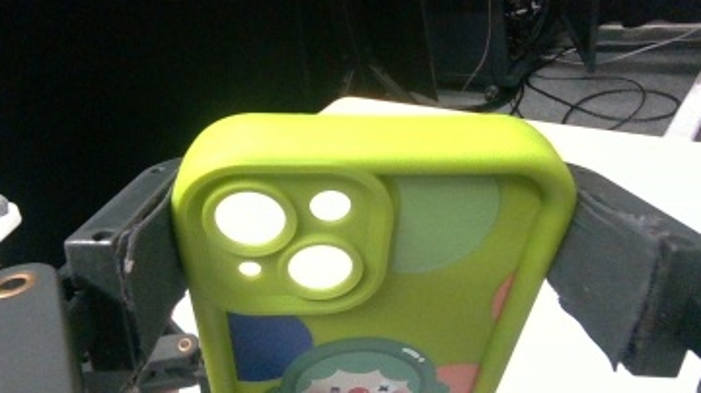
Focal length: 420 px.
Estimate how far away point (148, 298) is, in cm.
7.3
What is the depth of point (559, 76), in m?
1.704
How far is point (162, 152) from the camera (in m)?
1.156
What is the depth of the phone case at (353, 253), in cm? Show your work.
Physical size ≈ 7.3 cm
Edge pixels: (182, 253), (553, 253)
Size in pixels = 553 − 182 = 371 px
Depth = focal length × physical size / size in pixels = 420 × 7.3 / 371 = 8.3 cm
